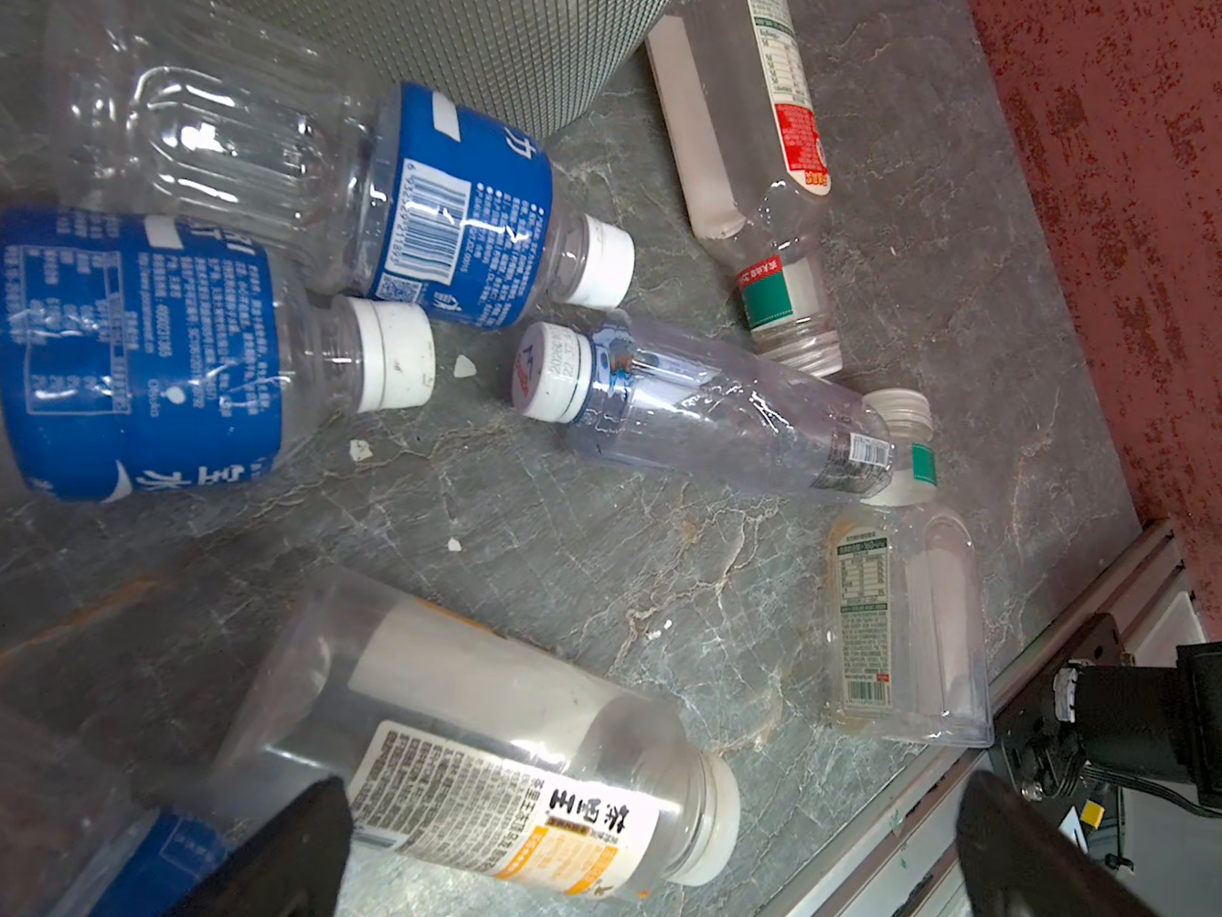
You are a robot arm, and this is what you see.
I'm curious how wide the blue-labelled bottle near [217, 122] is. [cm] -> 5.4 cm
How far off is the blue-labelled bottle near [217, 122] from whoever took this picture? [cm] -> 14.9 cm
